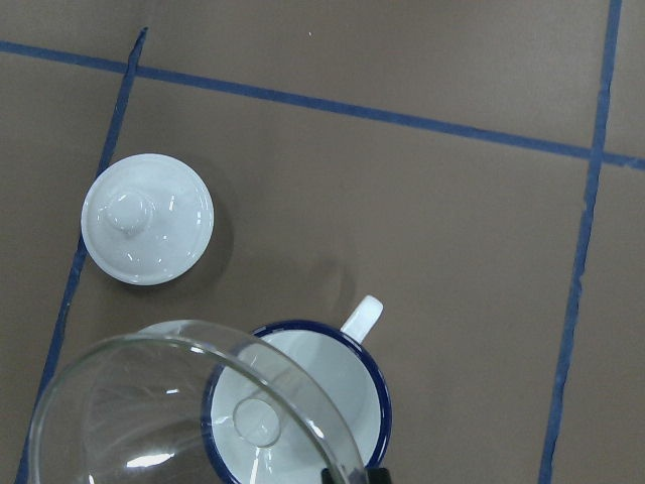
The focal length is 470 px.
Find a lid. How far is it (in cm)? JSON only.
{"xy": [146, 217], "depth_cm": 37.3}
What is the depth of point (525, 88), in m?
0.38
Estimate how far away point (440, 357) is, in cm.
35.7
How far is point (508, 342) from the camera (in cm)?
35.5
